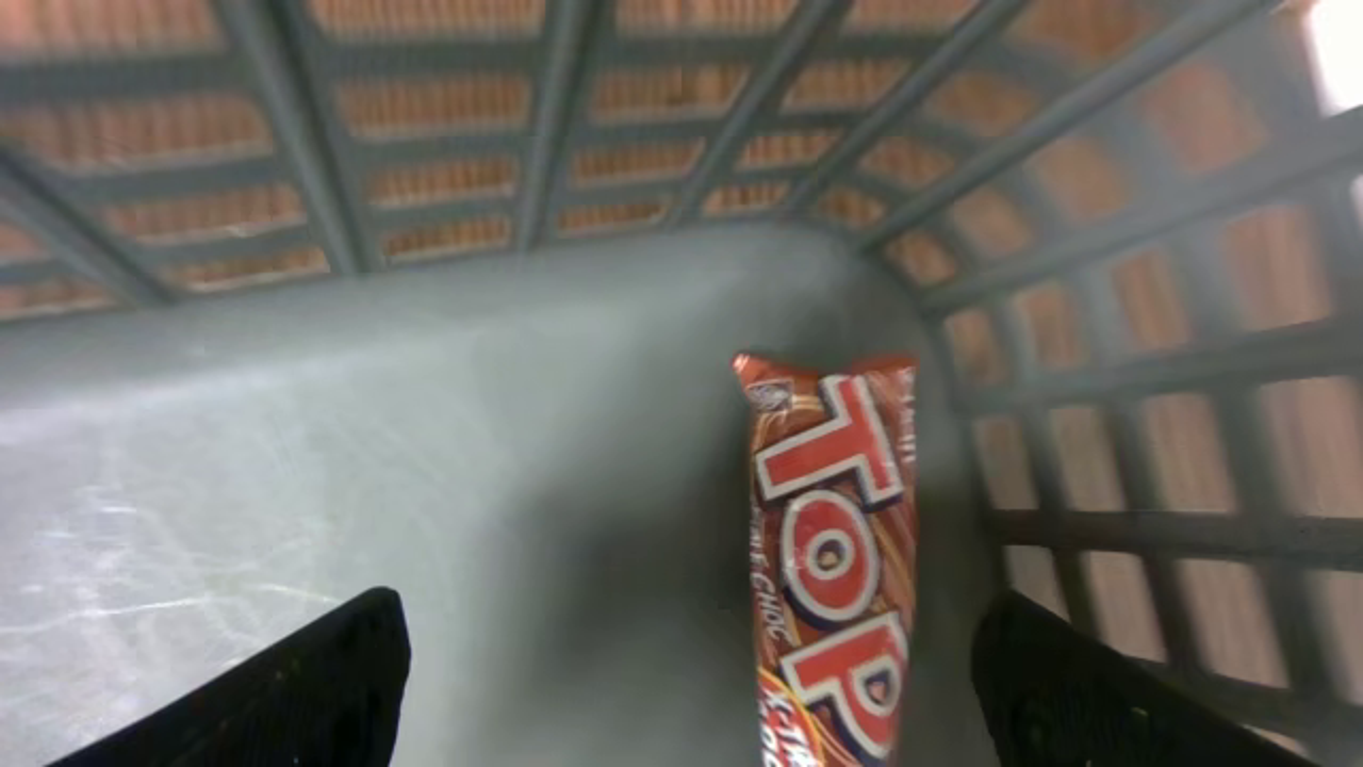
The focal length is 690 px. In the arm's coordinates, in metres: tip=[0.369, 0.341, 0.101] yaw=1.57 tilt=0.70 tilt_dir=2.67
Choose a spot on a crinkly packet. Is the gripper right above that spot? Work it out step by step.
Crinkly packet: at (831, 448)
Going straight down, the gripper lands at: (567, 571)
Gap right in the image ≈ 0.059 m
Gap up in the image ≈ 0.030 m
Image right, in the arm's axes = (cos(yaw), sin(yaw)) = (cos(1.57), sin(1.57)) = (0.001, 1.000)
Image up, in the arm's axes = (-sin(yaw), cos(yaw)) = (-1.000, 0.001)
Move = gap right × image right + gap up × image up = 0.059 × (0.001, 1.000) + 0.030 × (-1.000, 0.001) = (-0.030, 0.059) m
Target = tip + move = (0.369, 0.341) + (-0.030, 0.059) = (0.339, 0.400) m
Distance to move = √((-0.030)² + 0.059²) = 0.066 m
Lined up (within 0.02 m)? 0.066 ≥ 0.02, so no
